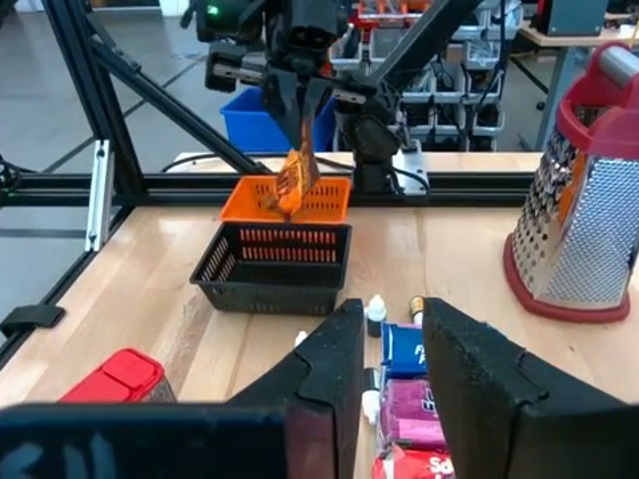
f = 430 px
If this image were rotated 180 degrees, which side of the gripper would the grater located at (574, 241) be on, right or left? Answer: left
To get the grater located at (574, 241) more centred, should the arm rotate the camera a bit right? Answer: yes
